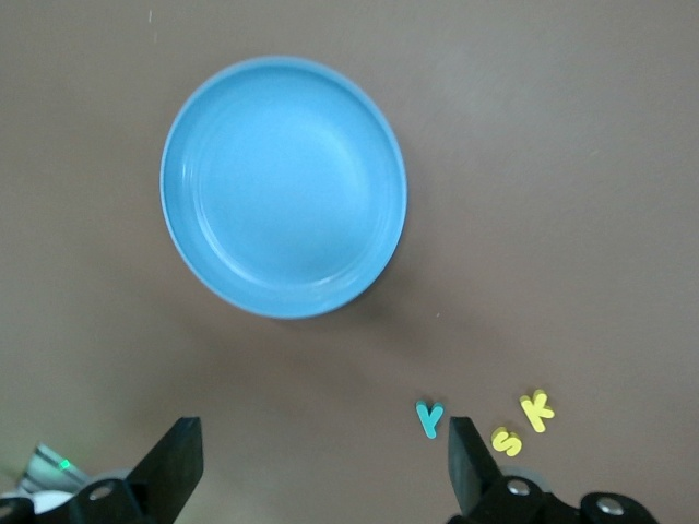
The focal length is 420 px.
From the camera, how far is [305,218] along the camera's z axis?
1.145 ft

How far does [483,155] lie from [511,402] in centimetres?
20.9

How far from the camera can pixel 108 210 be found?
38.0 centimetres

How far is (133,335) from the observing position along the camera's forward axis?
0.41m

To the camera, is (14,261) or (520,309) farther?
(14,261)

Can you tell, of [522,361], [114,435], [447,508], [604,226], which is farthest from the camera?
[114,435]

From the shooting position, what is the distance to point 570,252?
12.87 inches

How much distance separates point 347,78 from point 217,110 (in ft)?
0.35

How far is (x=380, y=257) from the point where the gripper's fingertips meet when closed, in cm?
18.4

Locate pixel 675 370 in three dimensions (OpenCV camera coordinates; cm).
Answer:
(25.8, 8.3, 33.5)

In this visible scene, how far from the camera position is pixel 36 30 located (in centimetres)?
35.2

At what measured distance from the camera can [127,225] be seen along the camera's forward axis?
381 millimetres

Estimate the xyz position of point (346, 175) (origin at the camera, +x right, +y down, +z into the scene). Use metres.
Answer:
(-0.005, -0.072, 0.335)

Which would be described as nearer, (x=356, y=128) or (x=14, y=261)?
(x=356, y=128)

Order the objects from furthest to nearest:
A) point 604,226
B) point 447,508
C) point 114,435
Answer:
1. point 114,435
2. point 447,508
3. point 604,226

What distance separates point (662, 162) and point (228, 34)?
339 millimetres

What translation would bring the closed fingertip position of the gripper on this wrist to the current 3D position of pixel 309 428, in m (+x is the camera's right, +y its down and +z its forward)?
(-0.031, 0.091, 0.236)

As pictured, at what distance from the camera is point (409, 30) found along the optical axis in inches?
12.16

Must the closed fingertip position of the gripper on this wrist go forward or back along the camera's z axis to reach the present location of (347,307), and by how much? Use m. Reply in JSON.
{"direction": "forward", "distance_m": 0.202}

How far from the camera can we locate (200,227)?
0.36 metres

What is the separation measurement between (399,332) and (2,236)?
38.8 centimetres

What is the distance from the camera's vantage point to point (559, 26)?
0.961 ft

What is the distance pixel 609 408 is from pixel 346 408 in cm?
22.4

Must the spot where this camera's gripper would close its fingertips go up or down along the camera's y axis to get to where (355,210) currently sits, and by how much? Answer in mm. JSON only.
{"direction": "up", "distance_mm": 108}

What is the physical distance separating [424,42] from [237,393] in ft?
1.12

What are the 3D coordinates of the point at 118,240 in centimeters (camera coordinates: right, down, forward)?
(-21.5, -2.4, 38.6)

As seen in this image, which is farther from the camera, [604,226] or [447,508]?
[447,508]
